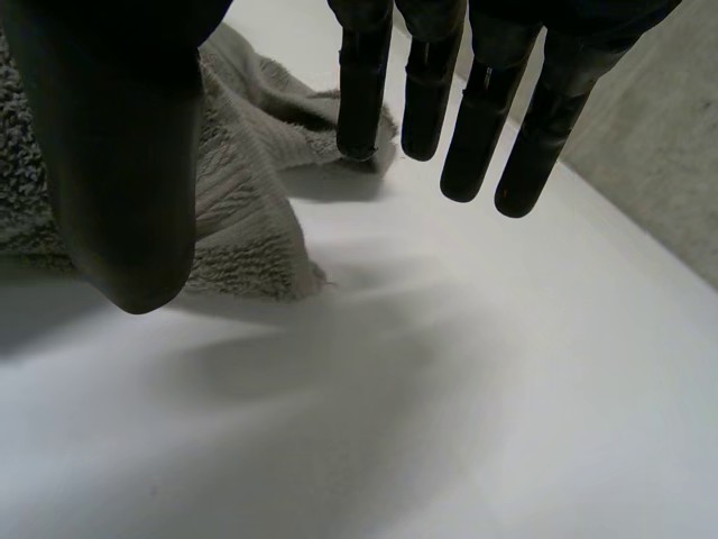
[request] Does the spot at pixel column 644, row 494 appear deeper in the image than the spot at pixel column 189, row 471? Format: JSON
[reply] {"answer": true}
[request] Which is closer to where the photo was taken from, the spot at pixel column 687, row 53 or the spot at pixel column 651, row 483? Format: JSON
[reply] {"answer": "spot at pixel column 651, row 483"}
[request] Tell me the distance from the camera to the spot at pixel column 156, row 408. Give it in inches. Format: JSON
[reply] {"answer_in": 7.7}
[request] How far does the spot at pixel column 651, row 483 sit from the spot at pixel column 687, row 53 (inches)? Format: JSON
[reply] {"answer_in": 20.8}
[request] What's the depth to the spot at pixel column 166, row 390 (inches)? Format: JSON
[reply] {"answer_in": 7.9}
